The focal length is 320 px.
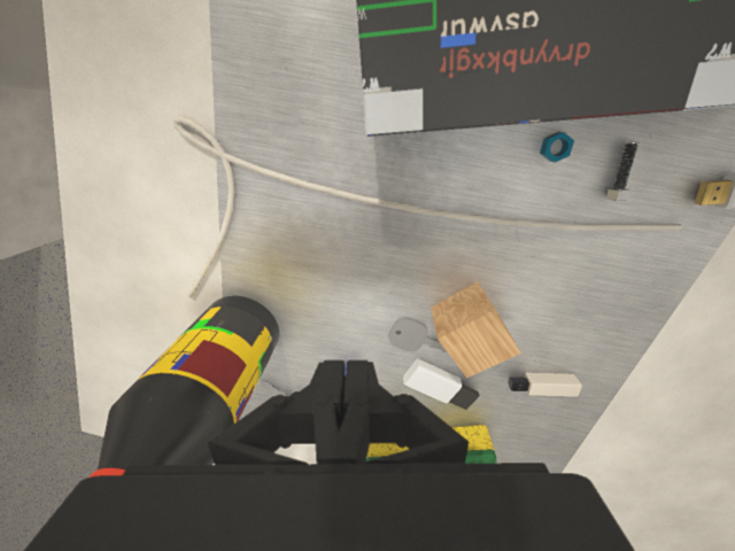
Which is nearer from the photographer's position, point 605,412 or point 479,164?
point 479,164

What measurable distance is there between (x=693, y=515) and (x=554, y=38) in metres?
0.437

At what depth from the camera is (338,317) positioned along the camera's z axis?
0.739ft

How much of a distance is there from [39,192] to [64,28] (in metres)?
0.475

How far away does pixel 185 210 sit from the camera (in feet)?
0.654

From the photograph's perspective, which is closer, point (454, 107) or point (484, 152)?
point (454, 107)

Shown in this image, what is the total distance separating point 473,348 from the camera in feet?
0.611

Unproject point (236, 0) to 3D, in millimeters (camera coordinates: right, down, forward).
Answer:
(-63, -131, 151)

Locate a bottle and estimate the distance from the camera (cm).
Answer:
(191, 389), 15.0 cm

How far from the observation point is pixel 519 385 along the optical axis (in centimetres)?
22.9

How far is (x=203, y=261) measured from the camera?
0.702 feet

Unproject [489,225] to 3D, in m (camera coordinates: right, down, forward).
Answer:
(0.073, -0.030, 0.190)

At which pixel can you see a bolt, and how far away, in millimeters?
(623, 173), 167 millimeters

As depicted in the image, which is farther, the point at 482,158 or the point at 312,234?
the point at 312,234

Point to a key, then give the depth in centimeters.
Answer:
(411, 335), 22.4 centimeters

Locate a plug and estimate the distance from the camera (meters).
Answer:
(439, 385), 0.233 meters

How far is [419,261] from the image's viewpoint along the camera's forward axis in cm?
20.3

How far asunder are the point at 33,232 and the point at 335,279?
581 millimetres

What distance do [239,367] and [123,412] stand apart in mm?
53

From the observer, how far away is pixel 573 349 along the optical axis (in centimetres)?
22.4

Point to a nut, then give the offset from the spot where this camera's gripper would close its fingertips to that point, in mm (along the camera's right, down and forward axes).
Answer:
(563, 152), offset (112, -108, 31)

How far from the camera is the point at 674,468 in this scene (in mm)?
272

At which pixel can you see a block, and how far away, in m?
(472, 331), 0.181 m
